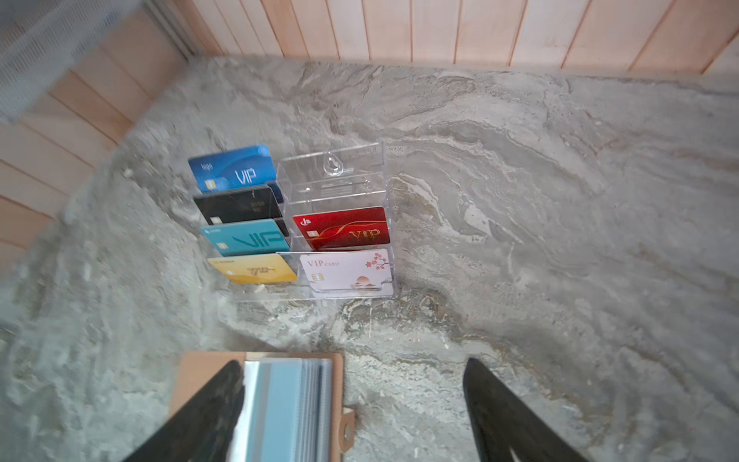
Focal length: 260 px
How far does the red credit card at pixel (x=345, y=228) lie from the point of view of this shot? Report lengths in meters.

0.242 meters

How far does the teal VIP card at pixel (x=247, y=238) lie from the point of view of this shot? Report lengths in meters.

0.267 meters

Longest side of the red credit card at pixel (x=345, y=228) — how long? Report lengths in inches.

3.2 inches

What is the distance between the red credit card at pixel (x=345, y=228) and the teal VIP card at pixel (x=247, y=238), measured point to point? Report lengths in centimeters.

10.4 centimeters

